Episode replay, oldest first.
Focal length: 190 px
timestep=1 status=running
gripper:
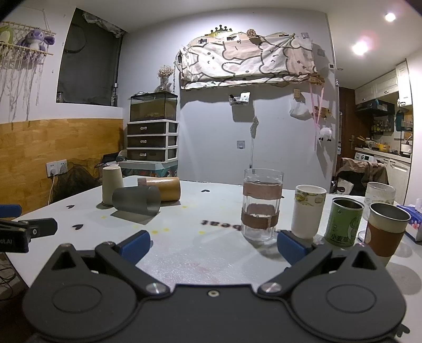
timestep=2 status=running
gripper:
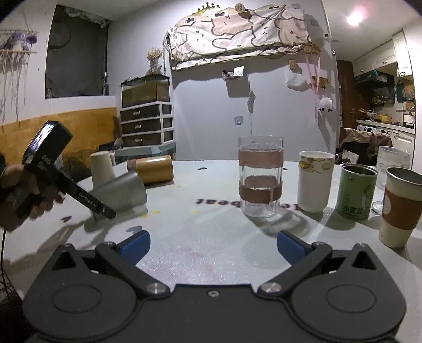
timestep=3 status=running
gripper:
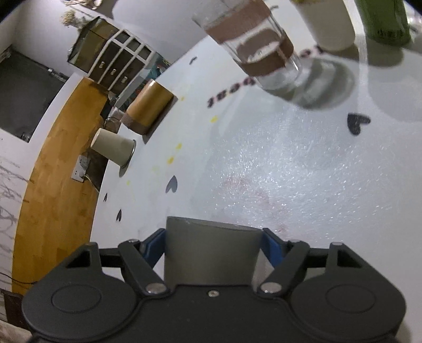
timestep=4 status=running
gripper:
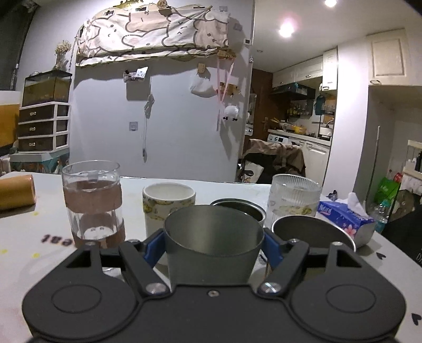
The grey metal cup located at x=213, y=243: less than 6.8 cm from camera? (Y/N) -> N
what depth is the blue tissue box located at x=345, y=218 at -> 31.2 cm
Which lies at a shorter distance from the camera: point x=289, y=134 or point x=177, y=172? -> Point x=177, y=172
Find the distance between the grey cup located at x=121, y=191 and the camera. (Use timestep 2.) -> 33.3 cm
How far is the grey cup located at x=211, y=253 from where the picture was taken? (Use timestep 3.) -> 11.1 cm
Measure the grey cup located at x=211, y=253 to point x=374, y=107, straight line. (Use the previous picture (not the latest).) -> 19.2 cm
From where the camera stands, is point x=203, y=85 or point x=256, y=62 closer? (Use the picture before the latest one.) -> Point x=256, y=62
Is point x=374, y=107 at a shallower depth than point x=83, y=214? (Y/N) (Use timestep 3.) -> Y
